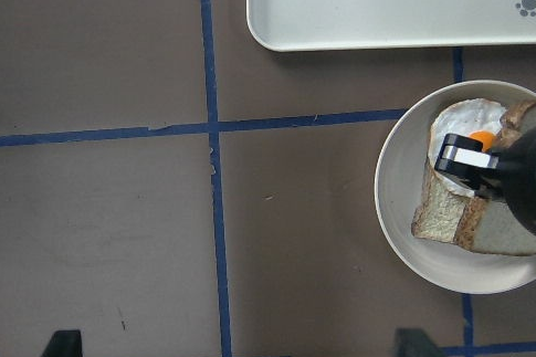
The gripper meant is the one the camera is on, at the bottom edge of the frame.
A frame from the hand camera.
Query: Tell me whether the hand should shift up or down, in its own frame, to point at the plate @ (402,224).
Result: down
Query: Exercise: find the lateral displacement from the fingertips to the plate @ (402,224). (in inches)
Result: 7.4 inches right
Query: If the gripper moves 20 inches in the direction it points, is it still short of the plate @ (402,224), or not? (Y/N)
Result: N
